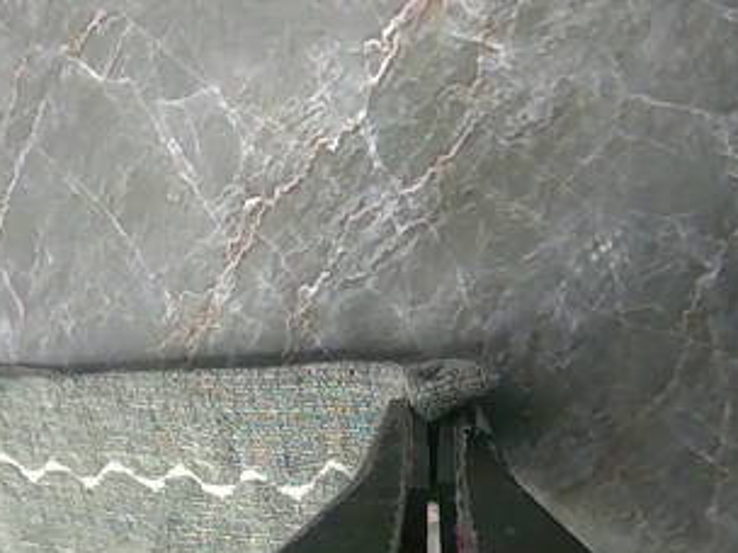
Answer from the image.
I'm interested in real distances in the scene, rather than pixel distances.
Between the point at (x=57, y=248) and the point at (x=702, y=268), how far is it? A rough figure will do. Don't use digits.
fourteen centimetres
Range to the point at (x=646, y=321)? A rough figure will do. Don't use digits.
thirteen centimetres
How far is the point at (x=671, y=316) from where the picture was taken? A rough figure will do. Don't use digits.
thirteen centimetres
